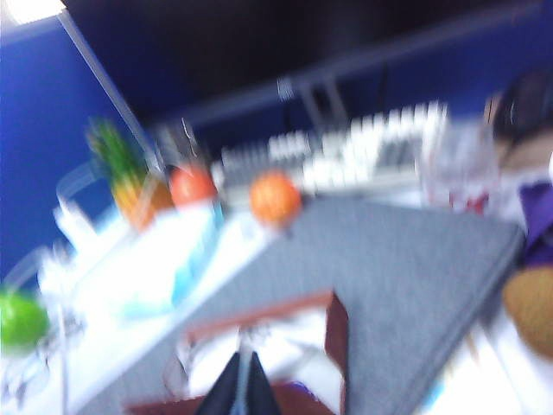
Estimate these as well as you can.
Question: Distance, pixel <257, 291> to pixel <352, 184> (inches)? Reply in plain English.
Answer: Taking depth into account, pixel <257, 291> and pixel <352, 184> are 8.2 in apart.

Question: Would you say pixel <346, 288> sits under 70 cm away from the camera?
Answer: Yes.

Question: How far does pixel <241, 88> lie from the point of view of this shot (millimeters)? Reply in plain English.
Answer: From the lens, pixel <241, 88> is about 591 mm away.

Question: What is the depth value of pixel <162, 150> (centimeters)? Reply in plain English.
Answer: Pixel <162, 150> has a depth from the camera of 81.0 cm.

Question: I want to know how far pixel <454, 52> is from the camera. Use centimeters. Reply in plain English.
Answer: Measured from the camera, pixel <454, 52> is 56.3 cm away.

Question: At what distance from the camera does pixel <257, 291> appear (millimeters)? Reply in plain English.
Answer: Pixel <257, 291> lies at roughly 438 mm from the camera.

